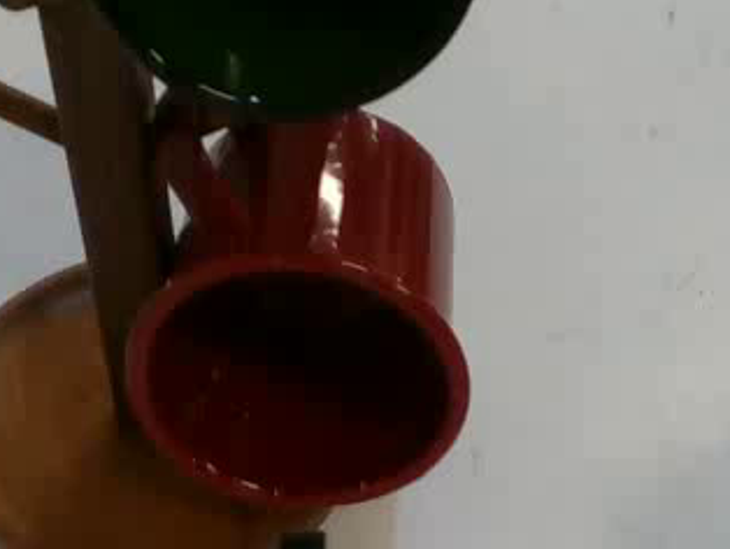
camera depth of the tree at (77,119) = 39 centimetres.
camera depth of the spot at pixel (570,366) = 53 centimetres.
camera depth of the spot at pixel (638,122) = 63 centimetres.
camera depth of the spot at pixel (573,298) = 55 centimetres.
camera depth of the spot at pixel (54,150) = 62 centimetres.
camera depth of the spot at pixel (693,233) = 58 centimetres.
